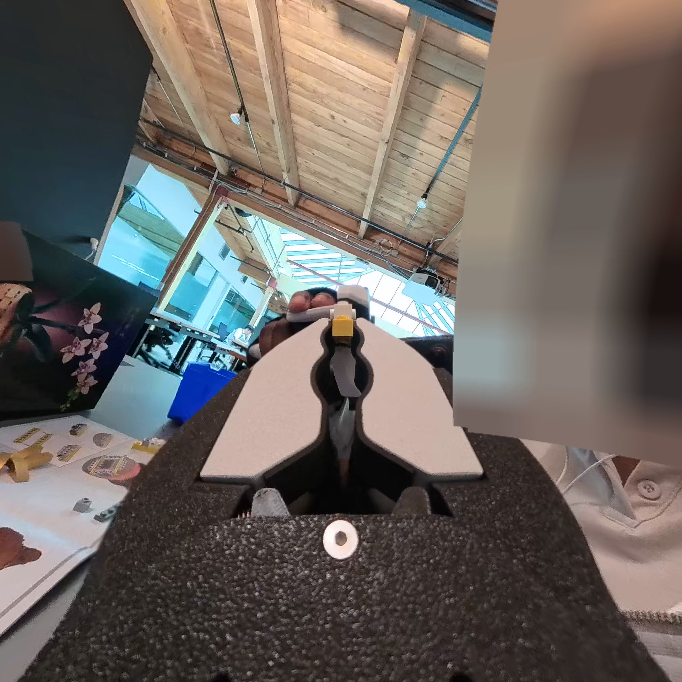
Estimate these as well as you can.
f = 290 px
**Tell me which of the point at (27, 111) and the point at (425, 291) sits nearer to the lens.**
point at (27, 111)

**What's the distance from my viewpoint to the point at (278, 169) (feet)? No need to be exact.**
14

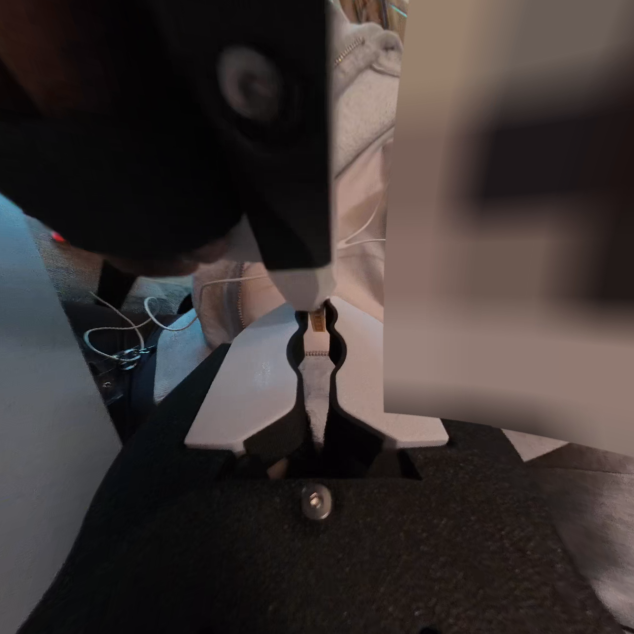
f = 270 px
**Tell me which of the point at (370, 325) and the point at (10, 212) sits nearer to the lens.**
point at (370, 325)

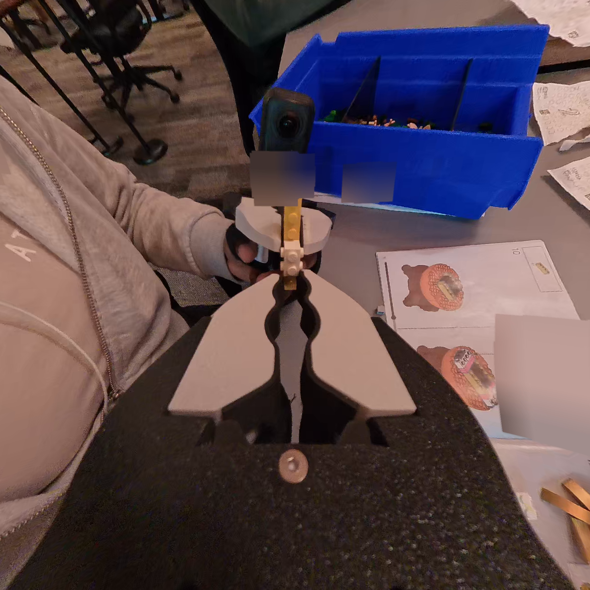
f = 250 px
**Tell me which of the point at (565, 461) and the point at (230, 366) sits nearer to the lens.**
point at (230, 366)

